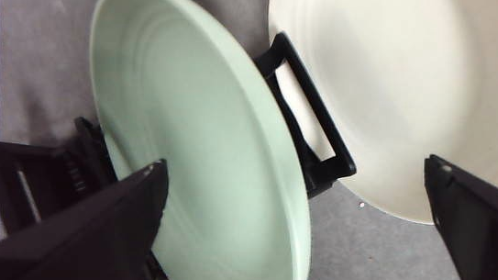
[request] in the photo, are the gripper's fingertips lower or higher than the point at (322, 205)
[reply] higher
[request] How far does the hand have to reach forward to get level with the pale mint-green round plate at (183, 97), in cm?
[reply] 11.0
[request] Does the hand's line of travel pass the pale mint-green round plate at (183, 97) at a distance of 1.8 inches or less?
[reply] no
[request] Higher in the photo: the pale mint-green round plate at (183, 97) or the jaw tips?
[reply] the pale mint-green round plate at (183, 97)
